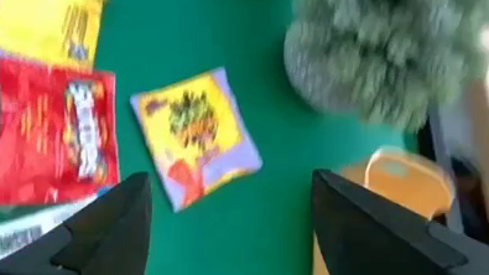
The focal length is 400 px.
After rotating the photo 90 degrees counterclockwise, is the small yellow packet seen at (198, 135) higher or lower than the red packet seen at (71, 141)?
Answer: higher
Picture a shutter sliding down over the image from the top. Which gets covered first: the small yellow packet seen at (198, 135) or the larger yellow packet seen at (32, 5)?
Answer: the larger yellow packet
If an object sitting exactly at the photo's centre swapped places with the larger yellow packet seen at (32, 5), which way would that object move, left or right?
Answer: left
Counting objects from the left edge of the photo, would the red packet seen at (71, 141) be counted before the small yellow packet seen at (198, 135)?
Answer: yes
